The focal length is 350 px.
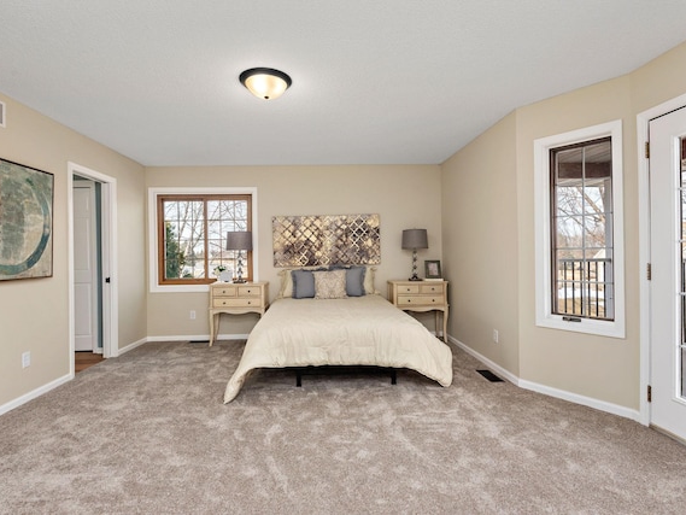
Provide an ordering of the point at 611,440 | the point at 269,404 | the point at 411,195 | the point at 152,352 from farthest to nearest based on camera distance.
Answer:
the point at 411,195 > the point at 152,352 > the point at 269,404 > the point at 611,440

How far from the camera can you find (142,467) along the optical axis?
1.87 m

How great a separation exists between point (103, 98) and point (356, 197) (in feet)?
9.98

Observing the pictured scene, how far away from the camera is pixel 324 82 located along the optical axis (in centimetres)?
254

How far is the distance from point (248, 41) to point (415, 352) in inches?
99.1

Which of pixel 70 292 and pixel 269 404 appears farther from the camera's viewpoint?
pixel 70 292

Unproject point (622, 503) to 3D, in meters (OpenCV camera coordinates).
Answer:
(1.27, 1.12, 1.66)

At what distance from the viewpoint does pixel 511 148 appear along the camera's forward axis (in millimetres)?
3160

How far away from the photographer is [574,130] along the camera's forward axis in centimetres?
276

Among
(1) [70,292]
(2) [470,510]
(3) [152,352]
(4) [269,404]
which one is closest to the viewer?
(2) [470,510]

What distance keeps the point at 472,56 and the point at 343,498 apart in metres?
2.60

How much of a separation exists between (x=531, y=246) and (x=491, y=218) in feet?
2.09

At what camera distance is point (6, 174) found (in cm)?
255

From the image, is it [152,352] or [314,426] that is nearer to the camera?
[314,426]

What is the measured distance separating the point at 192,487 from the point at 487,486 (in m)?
1.45

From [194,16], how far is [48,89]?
158cm

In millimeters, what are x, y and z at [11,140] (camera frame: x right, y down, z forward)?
(-2593, -914, 2651)

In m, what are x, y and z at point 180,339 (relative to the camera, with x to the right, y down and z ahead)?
(-2.23, 1.12, 4.73)

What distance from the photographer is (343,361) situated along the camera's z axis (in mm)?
2922

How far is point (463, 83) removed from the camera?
2.62m

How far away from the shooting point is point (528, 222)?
3.03 meters

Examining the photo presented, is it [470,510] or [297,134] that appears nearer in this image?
[470,510]

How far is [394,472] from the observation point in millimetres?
1857
